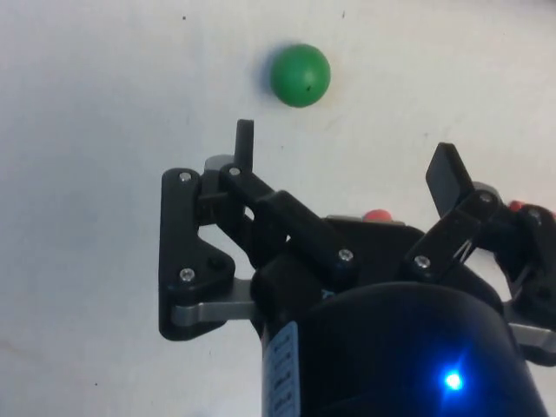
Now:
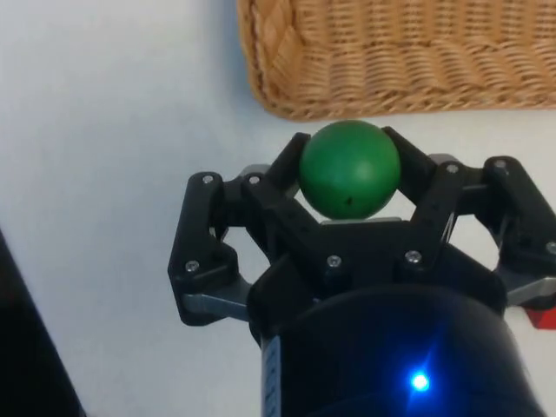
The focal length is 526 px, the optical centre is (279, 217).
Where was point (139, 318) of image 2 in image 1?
[74, 188]
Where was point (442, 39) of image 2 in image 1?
out of view
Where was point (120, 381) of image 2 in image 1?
[26, 268]
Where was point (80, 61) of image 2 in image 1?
out of view
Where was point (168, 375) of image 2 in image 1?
[90, 271]
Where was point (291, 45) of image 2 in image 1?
out of view
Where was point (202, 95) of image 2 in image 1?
out of view
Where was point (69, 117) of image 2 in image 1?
out of view
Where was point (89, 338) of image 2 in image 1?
[0, 203]
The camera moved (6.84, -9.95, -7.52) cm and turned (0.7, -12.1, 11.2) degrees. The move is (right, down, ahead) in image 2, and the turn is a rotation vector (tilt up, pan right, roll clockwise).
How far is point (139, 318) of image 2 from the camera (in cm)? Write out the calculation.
In image 1: (74, 188)
Lens distortion: small
With the camera's turn undone = (74, 188) rotated by (-0.7, 12.1, -11.2) degrees = (192, 223)
Parallax in y = 223 − 318 = -95 px
Pixels from centre = 223 − 217 = 6 px
Depth = (focal length × move down − pixels from centre × move ahead) / parallax = (526 × (-9.95) − 6 × (-7.52)) / (-95) = (-5233.7 − (-45.12)) / (-95) = -5188.58 / (-95) = 54.6 cm
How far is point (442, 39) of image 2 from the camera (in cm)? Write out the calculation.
In image 1: out of view, so can't triangulate
Depth ≈ 38.6 cm
